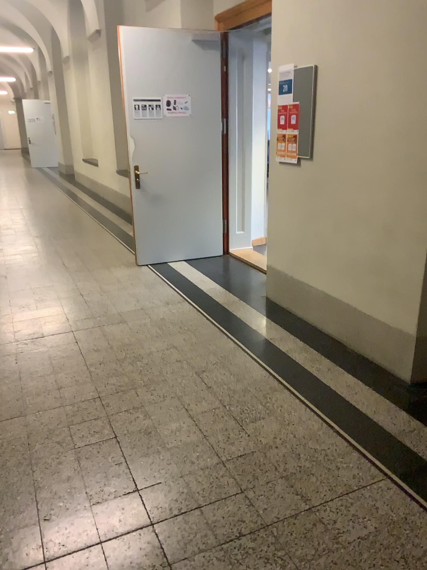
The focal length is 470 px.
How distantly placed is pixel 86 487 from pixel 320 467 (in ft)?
3.37

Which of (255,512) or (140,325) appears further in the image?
(140,325)

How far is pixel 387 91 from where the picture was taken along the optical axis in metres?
2.61

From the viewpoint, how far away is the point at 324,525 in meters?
1.81

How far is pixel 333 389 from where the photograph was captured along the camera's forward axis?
107 inches

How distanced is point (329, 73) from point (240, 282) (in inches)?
83.1

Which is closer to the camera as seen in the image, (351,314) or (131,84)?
(351,314)

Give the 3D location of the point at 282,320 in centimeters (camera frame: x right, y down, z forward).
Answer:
(55, 33, 373)

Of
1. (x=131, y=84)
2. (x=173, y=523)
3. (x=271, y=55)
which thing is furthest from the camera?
(x=131, y=84)

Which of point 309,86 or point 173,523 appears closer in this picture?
point 173,523

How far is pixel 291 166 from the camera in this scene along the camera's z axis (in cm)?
359

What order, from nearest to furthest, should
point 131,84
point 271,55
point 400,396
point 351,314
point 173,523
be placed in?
point 173,523, point 400,396, point 351,314, point 271,55, point 131,84

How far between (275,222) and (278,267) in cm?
38

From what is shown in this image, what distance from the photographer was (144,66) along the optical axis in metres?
4.65

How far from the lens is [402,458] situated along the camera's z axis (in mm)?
2156

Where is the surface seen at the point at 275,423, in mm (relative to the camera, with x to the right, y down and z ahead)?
(326, 745, 2438)

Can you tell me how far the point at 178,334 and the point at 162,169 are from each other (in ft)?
7.11

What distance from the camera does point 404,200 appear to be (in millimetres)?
2607

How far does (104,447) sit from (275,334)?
162cm

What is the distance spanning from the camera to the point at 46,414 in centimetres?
255

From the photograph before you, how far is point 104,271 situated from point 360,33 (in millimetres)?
3215

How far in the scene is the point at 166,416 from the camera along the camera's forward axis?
98.8 inches

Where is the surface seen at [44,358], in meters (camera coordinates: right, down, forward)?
(-1.12, 0.53, 3.15)
